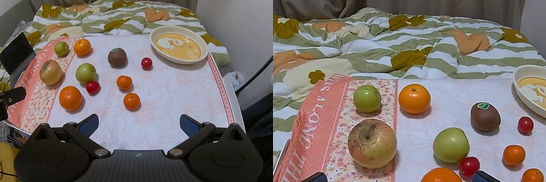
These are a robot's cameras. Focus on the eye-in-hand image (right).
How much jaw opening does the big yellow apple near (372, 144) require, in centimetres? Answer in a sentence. The span of the big yellow apple near (372, 144) from edge to edge is 7 cm.
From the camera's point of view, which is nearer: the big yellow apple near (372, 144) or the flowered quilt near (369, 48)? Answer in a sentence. Out of the big yellow apple near (372, 144) and the flowered quilt near (369, 48), closest to the camera is the big yellow apple.
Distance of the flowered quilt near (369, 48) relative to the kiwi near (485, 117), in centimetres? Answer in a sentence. The kiwi near (485, 117) and the flowered quilt near (369, 48) sit about 75 cm from each other.
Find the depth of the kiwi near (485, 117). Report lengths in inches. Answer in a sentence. Relative to the camera, the kiwi near (485, 117) sits at a depth of 15 in.
